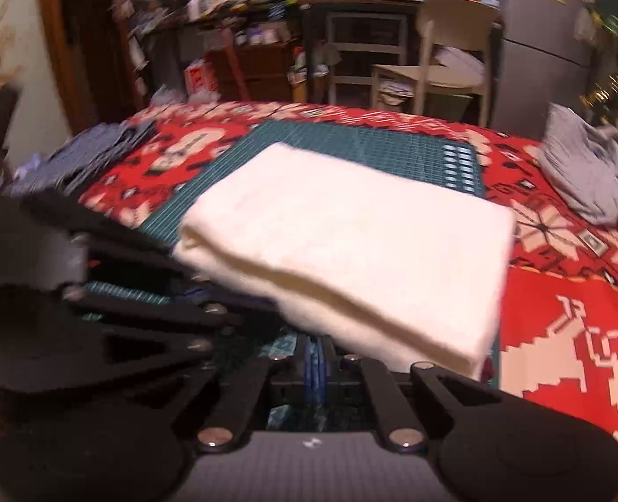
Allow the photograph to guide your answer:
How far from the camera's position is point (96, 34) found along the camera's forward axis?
1.71 metres

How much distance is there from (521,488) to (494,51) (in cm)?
173.9

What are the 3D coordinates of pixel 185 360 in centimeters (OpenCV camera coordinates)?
(-4.2, 3.7, 10.0)

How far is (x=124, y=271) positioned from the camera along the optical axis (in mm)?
133

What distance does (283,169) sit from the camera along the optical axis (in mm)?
237

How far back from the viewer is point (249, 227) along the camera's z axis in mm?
190

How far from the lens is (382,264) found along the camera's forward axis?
165 millimetres

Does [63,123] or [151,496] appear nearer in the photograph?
[151,496]

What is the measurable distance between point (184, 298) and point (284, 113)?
0.42m

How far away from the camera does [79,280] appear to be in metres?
0.10

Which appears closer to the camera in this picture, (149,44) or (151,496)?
(151,496)

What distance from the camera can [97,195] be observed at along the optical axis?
334 mm

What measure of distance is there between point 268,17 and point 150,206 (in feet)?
5.50

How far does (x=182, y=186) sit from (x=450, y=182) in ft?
0.91

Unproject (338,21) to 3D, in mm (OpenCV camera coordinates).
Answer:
(166, -1336, 1545)

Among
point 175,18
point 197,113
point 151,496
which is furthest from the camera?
point 175,18

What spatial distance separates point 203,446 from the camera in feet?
0.16

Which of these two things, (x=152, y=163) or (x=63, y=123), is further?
(x=63, y=123)

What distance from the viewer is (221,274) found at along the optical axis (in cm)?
18.0

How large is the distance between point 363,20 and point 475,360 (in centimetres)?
196.0

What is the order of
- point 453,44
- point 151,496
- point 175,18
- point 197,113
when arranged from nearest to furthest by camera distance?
point 151,496 < point 197,113 < point 453,44 < point 175,18

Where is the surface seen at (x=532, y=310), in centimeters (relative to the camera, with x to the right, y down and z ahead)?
(15.2, 3.9, 18.2)

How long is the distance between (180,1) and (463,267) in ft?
7.72
